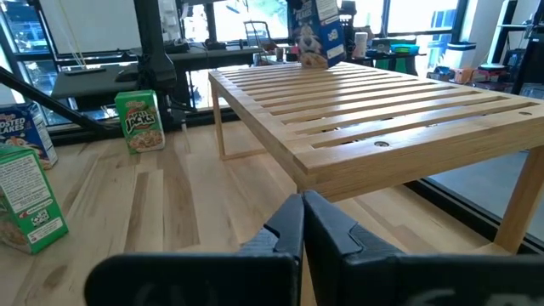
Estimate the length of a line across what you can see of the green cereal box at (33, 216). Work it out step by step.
Physical size ≈ 12.2 cm
Edges: (33, 252), (34, 151)
Size in pixels = √((34 - 33)² + (252 - 151)²) = 101 px
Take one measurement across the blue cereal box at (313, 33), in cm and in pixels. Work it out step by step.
Physical size ≈ 8.5 cm
Edges: (295, 38), (342, 27)
Size in pixels = √((342 - 295)² + (38 - 27)²) = 48 px
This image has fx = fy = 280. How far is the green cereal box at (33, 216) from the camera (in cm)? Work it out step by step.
Distance from the camera = focal length · physical size / size in pixels = 280 · 12.2 / 101 = 33.8 cm
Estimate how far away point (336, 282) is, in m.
0.062
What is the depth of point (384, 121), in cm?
21.2
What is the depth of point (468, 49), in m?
3.953
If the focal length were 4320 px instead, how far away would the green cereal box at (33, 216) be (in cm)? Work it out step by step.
Distance from the camera = focal length · physical size / size in pixels = 4320 · 12.2 / 101 = 521.8 cm
